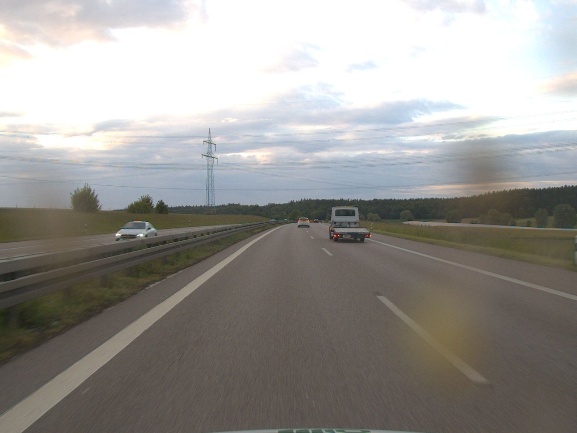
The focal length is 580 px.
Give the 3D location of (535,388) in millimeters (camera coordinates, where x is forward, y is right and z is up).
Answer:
(5362, 2281, -1507)

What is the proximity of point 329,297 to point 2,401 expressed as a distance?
7.10 m

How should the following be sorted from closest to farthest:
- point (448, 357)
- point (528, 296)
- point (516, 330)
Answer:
1. point (448, 357)
2. point (516, 330)
3. point (528, 296)

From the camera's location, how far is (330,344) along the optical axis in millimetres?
7130

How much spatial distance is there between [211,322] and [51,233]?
46.3 metres

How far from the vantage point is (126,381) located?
215 inches

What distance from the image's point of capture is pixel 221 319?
8.72 metres

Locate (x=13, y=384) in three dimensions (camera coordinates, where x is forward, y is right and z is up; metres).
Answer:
(5.37, -2.52, -1.47)

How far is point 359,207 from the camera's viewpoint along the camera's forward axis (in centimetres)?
3916

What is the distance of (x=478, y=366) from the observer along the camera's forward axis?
6074 mm

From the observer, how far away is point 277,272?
1624 cm

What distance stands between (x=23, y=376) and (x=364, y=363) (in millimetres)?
3415

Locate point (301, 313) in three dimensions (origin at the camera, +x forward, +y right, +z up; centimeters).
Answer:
(950, 21, -150)

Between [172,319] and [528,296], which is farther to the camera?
[528,296]

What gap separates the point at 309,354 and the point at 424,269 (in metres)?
11.7

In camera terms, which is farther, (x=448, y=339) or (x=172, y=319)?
(x=172, y=319)

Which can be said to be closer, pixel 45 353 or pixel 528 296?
pixel 45 353

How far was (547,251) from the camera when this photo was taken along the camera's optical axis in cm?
2399

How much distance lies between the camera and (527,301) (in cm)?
1090

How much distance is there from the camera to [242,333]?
774cm

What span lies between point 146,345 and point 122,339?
0.55m

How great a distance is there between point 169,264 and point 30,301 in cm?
1038

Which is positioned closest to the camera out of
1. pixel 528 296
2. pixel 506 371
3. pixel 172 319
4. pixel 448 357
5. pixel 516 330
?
pixel 506 371
